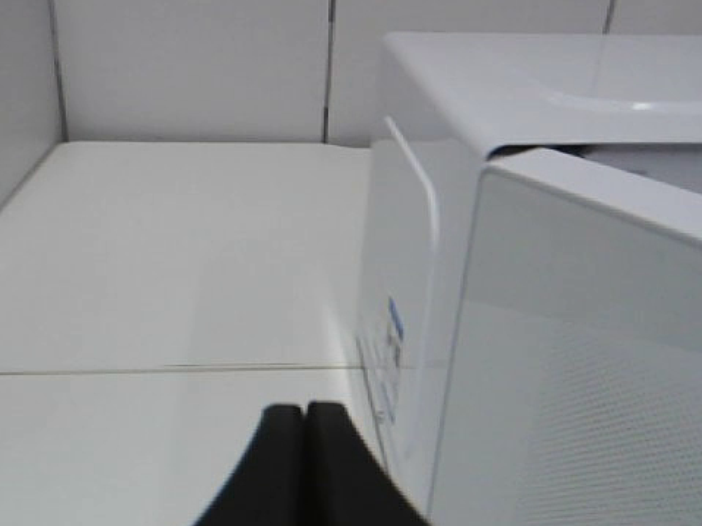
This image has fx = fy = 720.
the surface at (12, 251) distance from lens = 69 cm
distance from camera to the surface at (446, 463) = 31 cm
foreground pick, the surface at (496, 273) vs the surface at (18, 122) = The surface at (496, 273)
